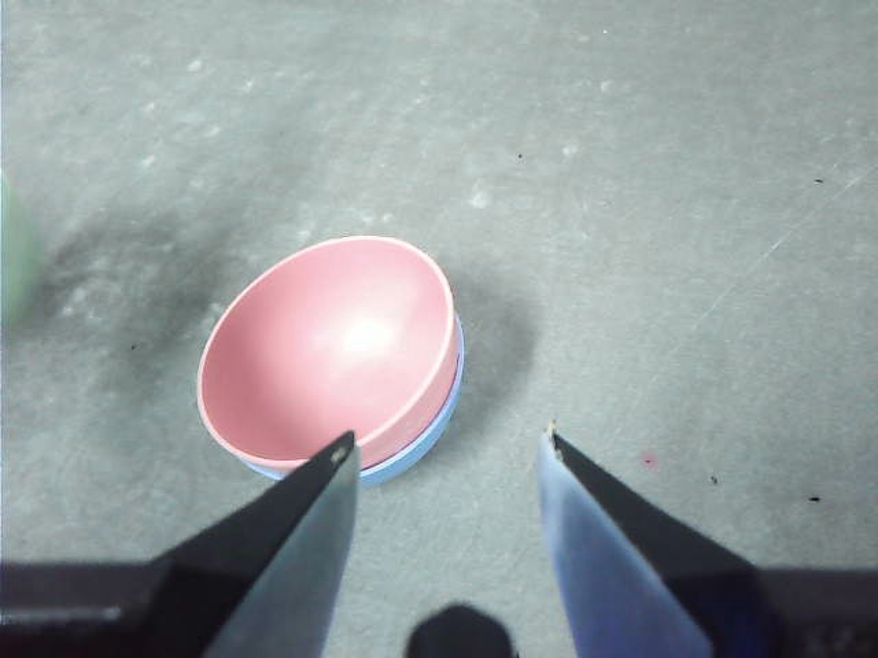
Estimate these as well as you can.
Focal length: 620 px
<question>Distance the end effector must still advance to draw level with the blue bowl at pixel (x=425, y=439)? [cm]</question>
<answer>That'd be 16.5 cm.</answer>
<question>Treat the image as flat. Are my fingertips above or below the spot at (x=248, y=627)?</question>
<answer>The fingertips appear above the spot at (x=248, y=627) in the image.</answer>
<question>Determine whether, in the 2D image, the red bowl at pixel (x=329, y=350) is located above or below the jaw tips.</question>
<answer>In the 2D image, the red bowl at pixel (x=329, y=350) is above the jaw tips.</answer>
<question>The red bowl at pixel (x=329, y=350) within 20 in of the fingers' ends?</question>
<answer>yes</answer>
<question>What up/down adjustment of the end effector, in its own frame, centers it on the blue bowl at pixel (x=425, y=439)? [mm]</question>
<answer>For the arm to point straight at the blue bowl at pixel (x=425, y=439), its up/down shift in gripper coordinates is 100 mm down.</answer>
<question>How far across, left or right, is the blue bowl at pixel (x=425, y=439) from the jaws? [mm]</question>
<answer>12 mm left to line up with the blue bowl at pixel (x=425, y=439).</answer>
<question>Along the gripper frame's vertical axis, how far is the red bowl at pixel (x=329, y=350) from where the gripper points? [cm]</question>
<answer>The up/down offset of the red bowl at pixel (x=329, y=350) from the tool axis, in the gripper's own frame, is 9.2 cm down.</answer>
